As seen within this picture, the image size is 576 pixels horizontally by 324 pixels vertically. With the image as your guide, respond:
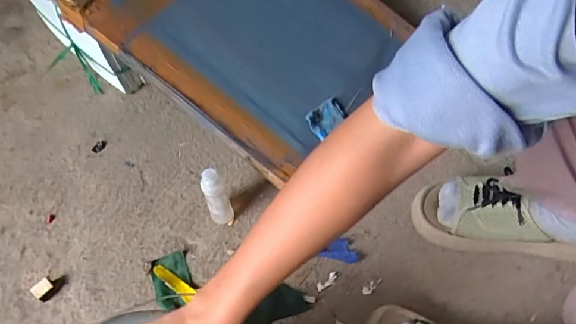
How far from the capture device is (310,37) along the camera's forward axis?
2.392 ft

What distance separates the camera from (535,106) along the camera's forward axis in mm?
278

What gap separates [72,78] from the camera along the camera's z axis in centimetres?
81.4

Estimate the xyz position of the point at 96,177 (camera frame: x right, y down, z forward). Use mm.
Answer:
(-290, 23, 697)

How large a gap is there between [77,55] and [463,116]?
28.55 inches

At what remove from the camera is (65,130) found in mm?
749

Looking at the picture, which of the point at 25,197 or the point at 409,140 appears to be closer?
the point at 409,140

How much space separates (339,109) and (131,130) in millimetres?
339

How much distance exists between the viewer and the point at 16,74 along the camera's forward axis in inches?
33.13

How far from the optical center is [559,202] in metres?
0.520

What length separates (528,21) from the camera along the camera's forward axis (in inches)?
9.59

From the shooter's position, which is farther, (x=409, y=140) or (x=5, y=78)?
(x=5, y=78)

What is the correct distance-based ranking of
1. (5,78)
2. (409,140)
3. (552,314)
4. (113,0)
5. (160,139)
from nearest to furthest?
(409,140) < (552,314) < (113,0) < (160,139) < (5,78)

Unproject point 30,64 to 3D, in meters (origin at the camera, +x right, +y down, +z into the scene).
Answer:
(-0.477, -0.182, 0.854)

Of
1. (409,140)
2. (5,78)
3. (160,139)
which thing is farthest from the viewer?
(5,78)

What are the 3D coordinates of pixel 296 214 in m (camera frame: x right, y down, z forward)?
(0.006, 0.039, 0.339)

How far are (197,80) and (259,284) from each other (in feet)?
1.225

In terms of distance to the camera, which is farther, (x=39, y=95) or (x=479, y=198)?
(x=39, y=95)

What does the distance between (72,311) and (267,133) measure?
34.2 centimetres

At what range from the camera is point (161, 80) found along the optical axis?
0.642 m

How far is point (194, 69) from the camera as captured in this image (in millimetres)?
648

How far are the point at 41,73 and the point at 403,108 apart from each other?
0.779 metres

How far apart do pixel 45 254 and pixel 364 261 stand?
0.436 metres
